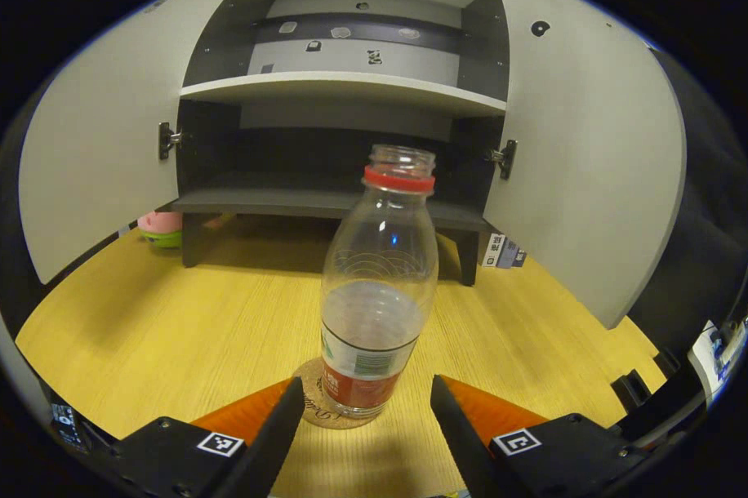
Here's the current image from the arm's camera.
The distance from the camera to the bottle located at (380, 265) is 10.7 centimetres.
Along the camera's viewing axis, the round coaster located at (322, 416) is 17.7 centimetres out.
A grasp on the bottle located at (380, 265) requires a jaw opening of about 5.4 centimetres.
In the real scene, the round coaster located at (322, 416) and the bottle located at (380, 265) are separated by 16.7 centimetres, point to point.
